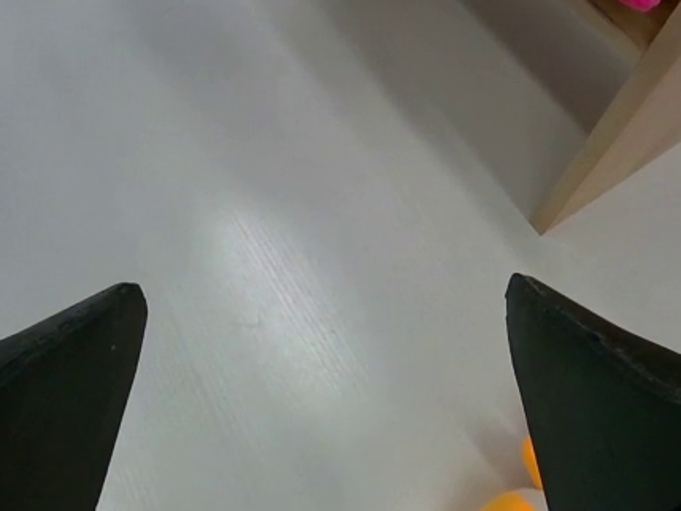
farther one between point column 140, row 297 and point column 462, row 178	point column 462, row 178
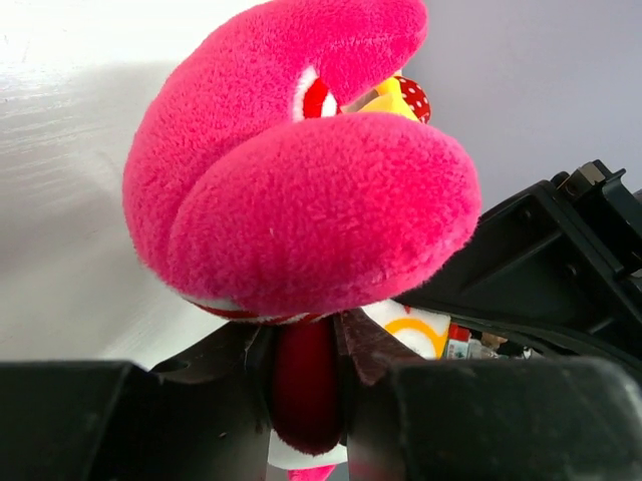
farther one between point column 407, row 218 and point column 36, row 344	point column 36, row 344
